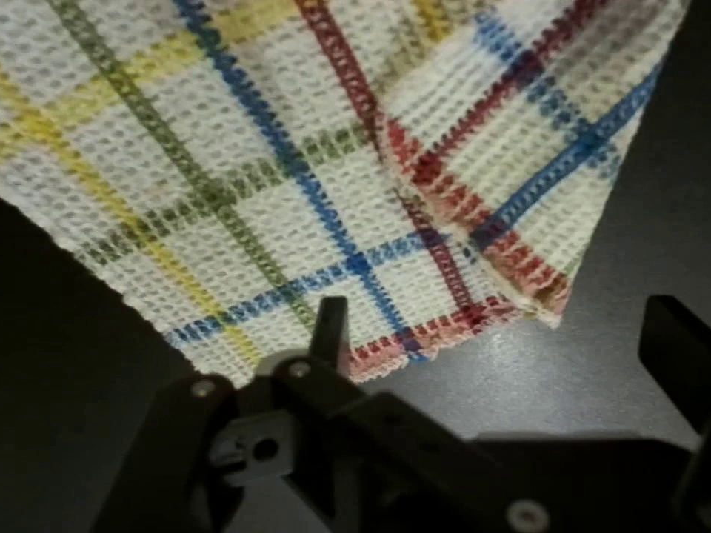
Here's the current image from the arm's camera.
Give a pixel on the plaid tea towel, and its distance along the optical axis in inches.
(253, 186), 6.7 inches
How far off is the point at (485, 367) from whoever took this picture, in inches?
8.8 inches
